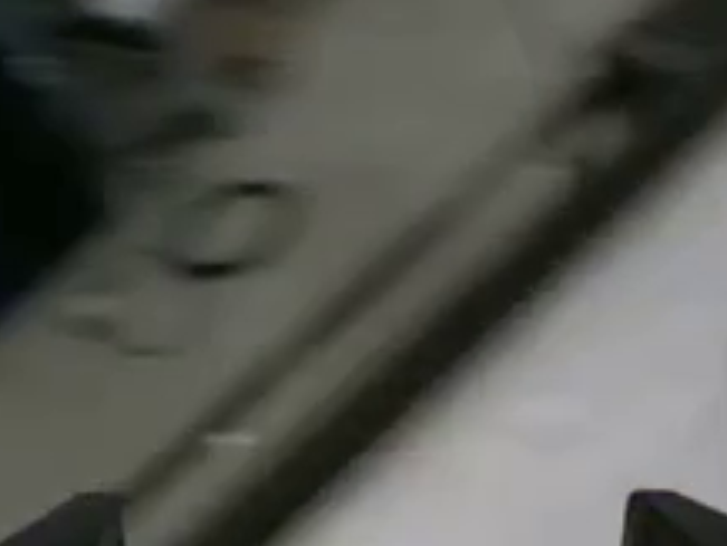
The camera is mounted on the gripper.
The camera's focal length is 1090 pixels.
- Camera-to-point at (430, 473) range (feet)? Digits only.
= 1.2
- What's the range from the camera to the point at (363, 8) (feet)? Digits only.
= 8.7
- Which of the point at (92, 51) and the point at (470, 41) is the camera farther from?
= point at (92, 51)
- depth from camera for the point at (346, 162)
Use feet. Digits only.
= 7.2
